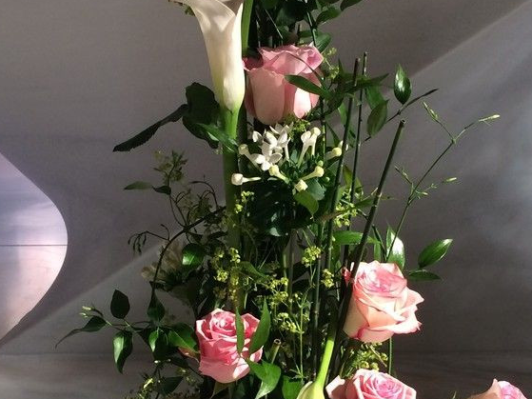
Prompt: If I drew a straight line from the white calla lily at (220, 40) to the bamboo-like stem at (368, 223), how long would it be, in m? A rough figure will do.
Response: 0.18 meters

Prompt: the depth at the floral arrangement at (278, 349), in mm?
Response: The camera is 1540 millimeters from the floral arrangement at (278, 349).

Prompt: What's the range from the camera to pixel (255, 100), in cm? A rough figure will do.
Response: The camera is 148 centimeters from pixel (255, 100).

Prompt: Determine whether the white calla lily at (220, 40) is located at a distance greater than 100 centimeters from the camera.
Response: Yep

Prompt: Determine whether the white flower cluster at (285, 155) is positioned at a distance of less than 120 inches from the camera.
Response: Yep

